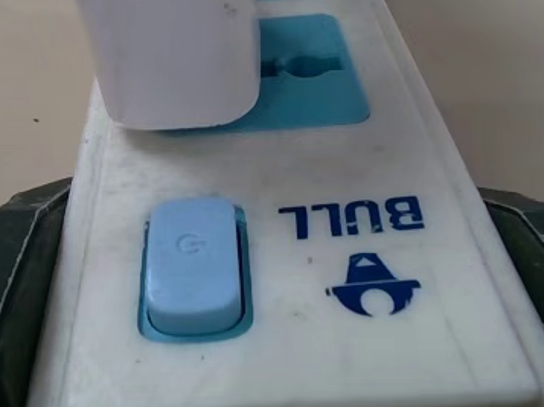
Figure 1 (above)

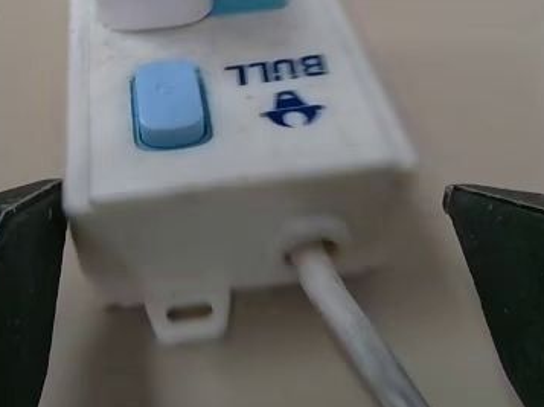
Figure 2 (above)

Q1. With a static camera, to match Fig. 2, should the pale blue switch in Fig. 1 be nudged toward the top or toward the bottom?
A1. toward the top

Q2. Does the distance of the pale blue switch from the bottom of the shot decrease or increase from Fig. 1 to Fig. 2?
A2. increase

